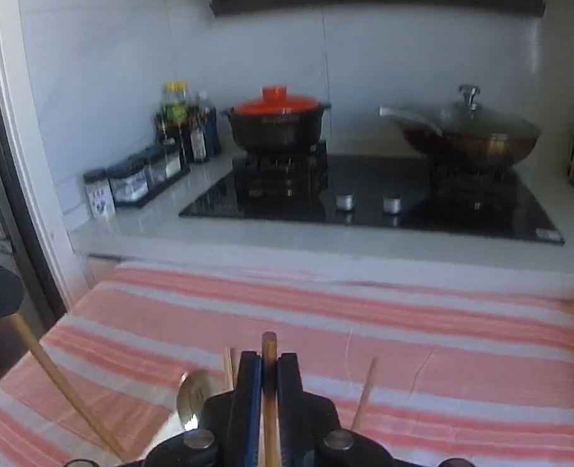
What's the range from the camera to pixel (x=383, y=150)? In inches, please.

42.2 in

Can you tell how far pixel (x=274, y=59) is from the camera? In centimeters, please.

104.5 cm

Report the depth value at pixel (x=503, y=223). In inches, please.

25.4 in

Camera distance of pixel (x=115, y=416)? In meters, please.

0.392 m

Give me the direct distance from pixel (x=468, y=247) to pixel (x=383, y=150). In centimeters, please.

55.0 cm

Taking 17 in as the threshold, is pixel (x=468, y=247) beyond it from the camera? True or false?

True

